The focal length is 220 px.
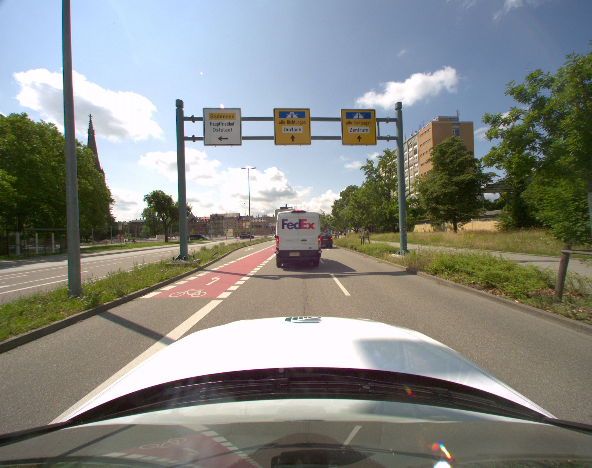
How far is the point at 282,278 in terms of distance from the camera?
772 cm

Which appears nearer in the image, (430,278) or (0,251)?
(430,278)

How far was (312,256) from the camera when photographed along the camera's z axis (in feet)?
30.5

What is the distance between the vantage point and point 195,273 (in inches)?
343

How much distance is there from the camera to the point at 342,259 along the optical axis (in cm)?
1310

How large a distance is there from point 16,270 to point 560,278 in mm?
25663

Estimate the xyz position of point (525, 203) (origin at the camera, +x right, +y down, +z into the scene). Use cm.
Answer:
(2076, -267, 2039)

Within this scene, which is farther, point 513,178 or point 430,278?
point 430,278

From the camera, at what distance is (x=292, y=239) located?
9302 mm

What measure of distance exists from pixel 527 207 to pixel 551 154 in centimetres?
2498

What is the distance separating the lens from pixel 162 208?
45.2 metres

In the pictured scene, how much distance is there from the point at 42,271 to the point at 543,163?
21821 millimetres

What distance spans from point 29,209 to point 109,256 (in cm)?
1575

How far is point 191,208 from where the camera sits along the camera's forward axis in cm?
5010

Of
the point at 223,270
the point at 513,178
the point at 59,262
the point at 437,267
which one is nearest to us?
the point at 513,178

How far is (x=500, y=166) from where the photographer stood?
16.4ft

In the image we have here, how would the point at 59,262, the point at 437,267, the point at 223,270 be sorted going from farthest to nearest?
the point at 59,262 → the point at 223,270 → the point at 437,267

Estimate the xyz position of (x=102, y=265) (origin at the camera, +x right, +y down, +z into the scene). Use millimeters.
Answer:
(-12950, 2091, 14492)

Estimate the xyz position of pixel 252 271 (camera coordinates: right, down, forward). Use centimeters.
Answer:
(-197, 158, 918)

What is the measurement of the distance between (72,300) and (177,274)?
3174 millimetres

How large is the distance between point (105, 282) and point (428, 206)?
90.7 feet

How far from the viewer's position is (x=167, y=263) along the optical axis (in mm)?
9607

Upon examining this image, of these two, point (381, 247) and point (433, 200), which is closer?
point (381, 247)
